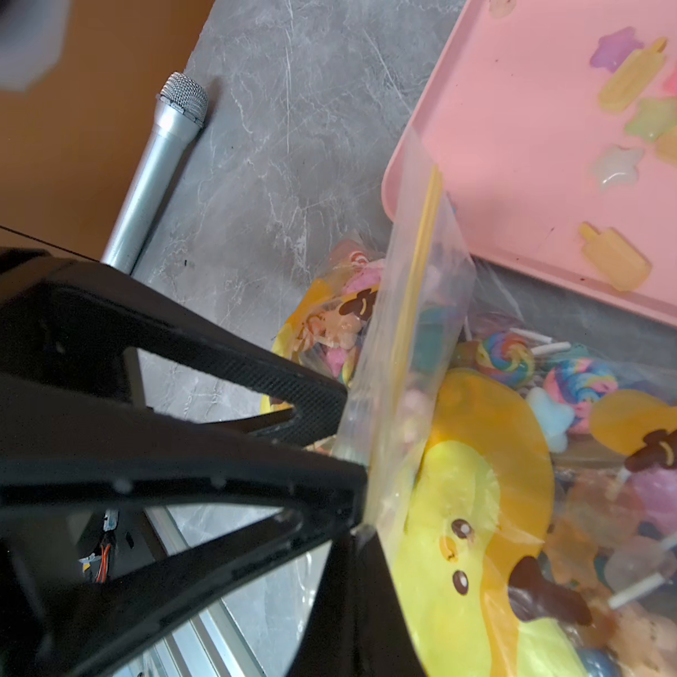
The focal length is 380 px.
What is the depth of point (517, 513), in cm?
14.0
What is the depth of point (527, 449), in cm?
14.4
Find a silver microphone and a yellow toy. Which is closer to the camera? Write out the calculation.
Silver microphone: at (181, 100), depth ≈ 38.8 cm
Yellow toy: at (471, 581), depth ≈ 14.3 cm
Comparison: 14.3 < 38.8
Answer: yellow toy
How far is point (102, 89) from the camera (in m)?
0.468
